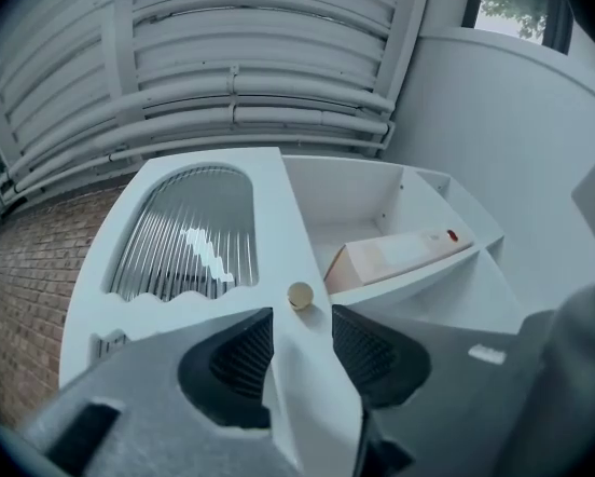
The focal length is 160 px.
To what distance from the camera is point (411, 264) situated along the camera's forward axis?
0.643 feet

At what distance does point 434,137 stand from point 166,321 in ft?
4.489

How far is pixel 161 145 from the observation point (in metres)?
0.676

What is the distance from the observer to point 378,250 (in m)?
0.204

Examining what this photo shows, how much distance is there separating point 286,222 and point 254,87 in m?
0.833

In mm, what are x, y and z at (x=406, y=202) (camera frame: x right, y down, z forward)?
(345, -111, 447)

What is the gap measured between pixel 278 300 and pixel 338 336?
5.9 centimetres

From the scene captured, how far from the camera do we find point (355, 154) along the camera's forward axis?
116.7 centimetres

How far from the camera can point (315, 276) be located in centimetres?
14.9

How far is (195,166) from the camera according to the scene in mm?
252

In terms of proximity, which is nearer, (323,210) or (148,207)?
(148,207)

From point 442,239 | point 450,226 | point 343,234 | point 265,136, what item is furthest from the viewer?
point 265,136

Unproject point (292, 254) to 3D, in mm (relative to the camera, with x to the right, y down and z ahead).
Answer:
(-5, 16, 162)

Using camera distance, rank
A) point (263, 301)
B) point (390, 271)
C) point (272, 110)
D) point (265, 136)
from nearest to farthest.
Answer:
point (263, 301) → point (390, 271) → point (272, 110) → point (265, 136)

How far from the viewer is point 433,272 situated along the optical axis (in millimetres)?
194

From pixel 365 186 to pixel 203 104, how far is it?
3.097 ft

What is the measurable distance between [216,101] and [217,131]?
0.531ft

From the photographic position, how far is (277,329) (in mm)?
118

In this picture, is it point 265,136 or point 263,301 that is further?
point 265,136

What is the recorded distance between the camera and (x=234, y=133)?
0.786 metres

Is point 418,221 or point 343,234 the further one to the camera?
point 343,234

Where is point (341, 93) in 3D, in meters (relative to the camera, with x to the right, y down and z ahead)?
(0.234, -0.774, 0.668)

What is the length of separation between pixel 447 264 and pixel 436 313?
0.276 meters
